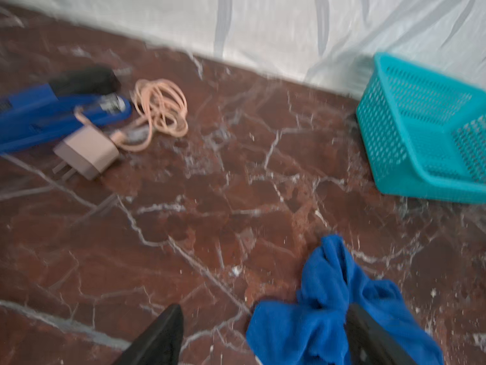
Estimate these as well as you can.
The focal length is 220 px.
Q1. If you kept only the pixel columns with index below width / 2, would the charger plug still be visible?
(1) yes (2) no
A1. (1)

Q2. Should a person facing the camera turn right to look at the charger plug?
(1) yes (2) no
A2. (1)

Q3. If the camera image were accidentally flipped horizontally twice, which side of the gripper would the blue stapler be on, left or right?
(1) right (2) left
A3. (2)

